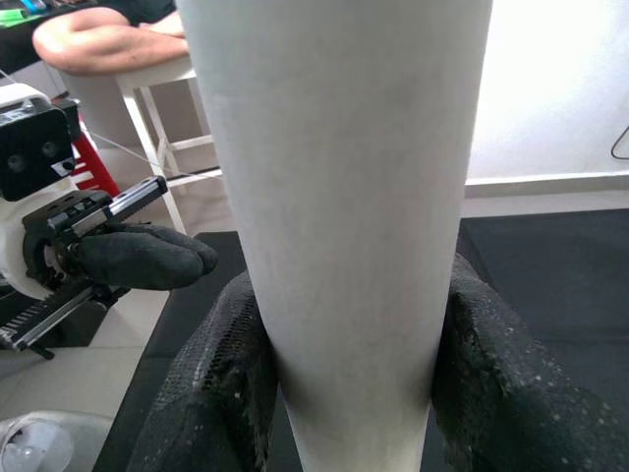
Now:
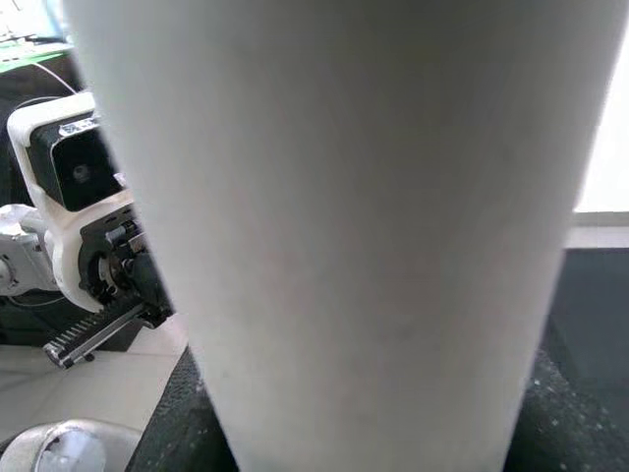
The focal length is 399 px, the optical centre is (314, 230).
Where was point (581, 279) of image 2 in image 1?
[508, 242]
